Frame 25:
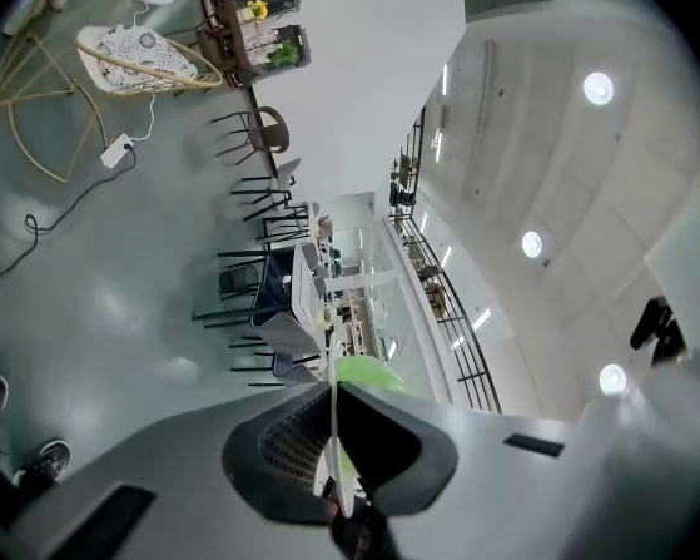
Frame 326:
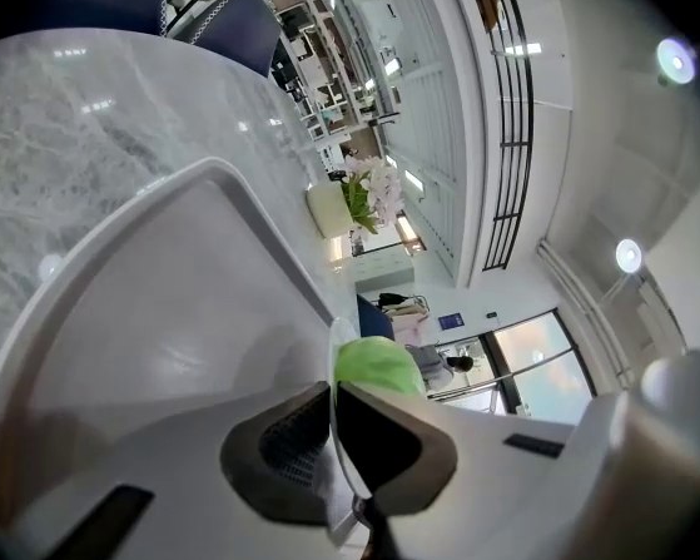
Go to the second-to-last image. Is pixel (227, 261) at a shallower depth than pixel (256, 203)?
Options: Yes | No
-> Yes
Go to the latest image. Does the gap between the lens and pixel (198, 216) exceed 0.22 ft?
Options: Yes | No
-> Yes
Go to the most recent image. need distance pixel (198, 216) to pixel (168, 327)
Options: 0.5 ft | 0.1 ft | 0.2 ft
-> 0.2 ft
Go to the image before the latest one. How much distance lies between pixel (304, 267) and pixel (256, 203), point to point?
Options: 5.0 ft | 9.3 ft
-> 5.0 ft
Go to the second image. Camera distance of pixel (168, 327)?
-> 0.2 ft.
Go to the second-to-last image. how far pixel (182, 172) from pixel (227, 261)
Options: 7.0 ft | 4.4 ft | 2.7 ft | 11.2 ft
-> 2.7 ft
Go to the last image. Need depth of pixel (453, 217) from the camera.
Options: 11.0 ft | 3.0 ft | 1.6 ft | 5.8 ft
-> 11.0 ft
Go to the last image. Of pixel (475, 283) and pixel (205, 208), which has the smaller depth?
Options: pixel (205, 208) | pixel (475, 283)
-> pixel (205, 208)
